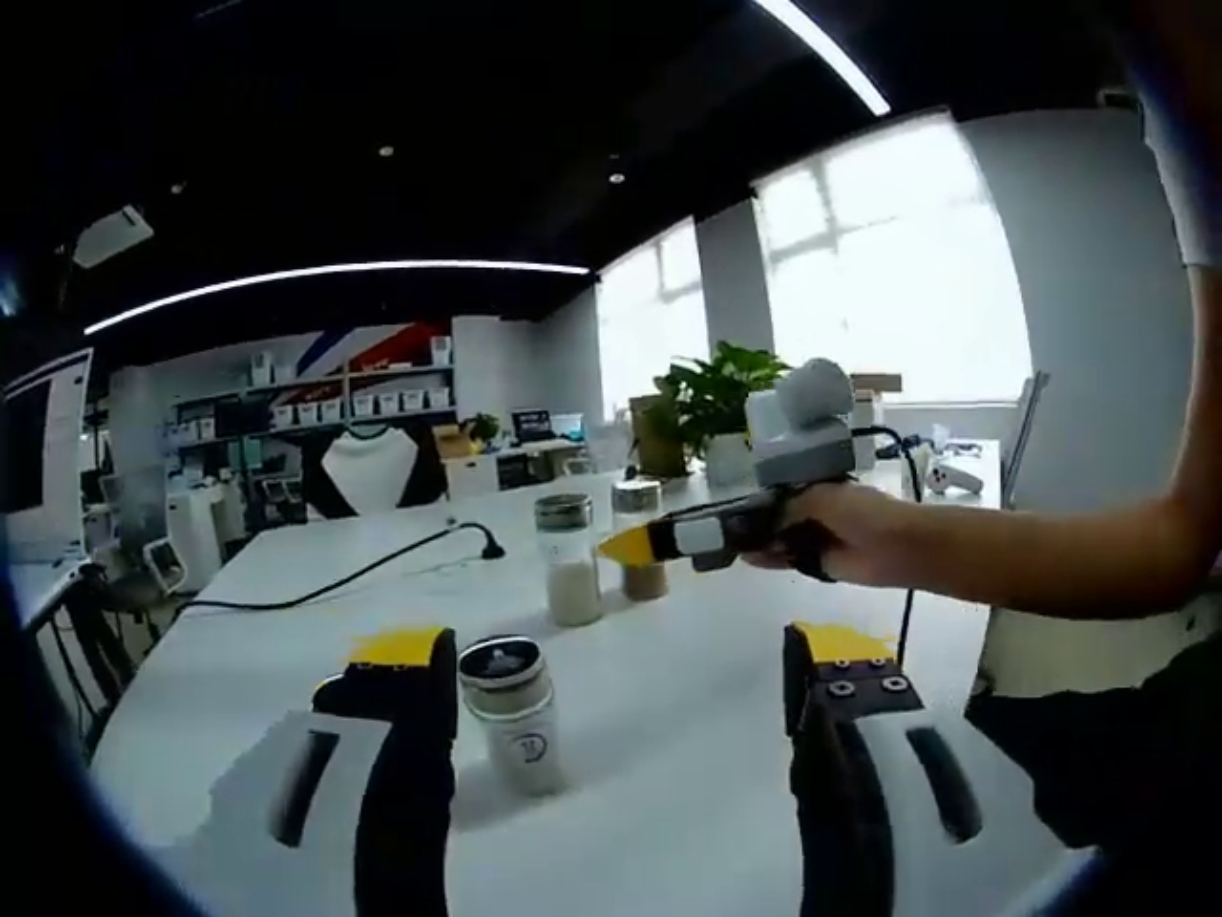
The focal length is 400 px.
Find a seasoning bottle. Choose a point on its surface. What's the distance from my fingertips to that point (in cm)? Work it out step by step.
Where the fingertips would meet: pixel (615, 609), depth ~ 12.4 cm
Seasoning bottle: pixel (562, 514), depth ~ 35.3 cm
Ahead = object depth - fingertip depth = 35.3 - 12.4 = 22.9 cm
Right of the fingertips ~ -5.2 cm
Down from the fingertips ~ 0.3 cm
Straight-line distance = sqrt(ahead**2 + right**2 + down**2) = sqrt(22.9**2 + (-5.2)**2 + 0.3**2) = 23.5 cm
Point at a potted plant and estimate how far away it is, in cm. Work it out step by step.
Location: (701, 405)
Opposite edges: (692, 453), (733, 346)
Apparent size = sqrt((733 - 692)**2 + (453 - 346)**2) = 115 px
Actual size ~ 29.6 cm
Distance from the camera = focal length * actual size / apparent size = 400 * 29.6 / 115 = 103.0 cm
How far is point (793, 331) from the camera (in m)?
2.46
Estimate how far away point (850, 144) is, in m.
1.68
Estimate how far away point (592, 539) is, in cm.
37.6
